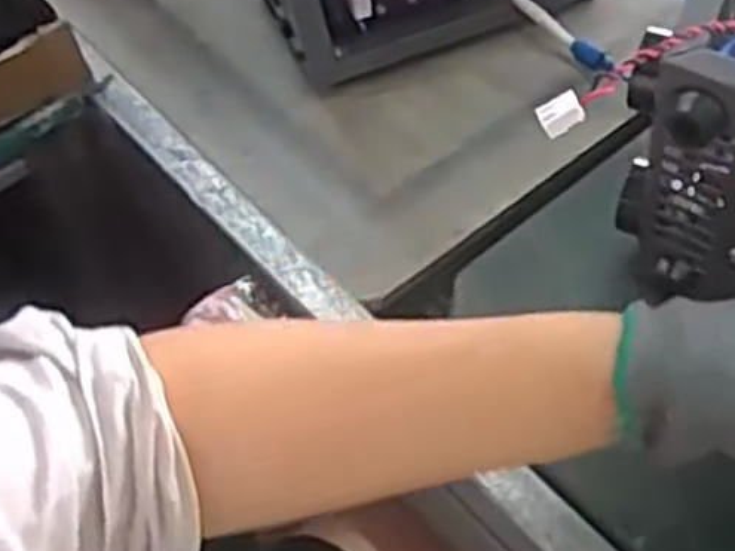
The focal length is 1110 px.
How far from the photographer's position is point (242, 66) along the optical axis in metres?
0.67

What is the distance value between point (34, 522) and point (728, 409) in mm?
230

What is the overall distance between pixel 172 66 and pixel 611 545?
384 mm

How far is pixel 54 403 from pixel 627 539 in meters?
0.24

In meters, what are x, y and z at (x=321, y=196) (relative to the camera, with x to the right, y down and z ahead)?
(-0.023, -0.043, 0.614)

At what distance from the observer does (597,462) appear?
1.606ft

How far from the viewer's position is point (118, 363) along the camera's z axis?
0.43 m

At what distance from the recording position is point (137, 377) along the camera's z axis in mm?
422

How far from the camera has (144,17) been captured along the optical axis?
0.71 metres

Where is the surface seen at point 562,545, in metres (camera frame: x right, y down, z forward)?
(0.084, 0.114, 0.479)

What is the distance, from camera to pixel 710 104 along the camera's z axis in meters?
0.43

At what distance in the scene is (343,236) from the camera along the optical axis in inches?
23.60

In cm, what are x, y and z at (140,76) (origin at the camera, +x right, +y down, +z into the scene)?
(-13.1, -11.9, 68.1)

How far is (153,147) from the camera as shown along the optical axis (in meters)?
0.64

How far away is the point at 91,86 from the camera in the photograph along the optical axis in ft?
2.20
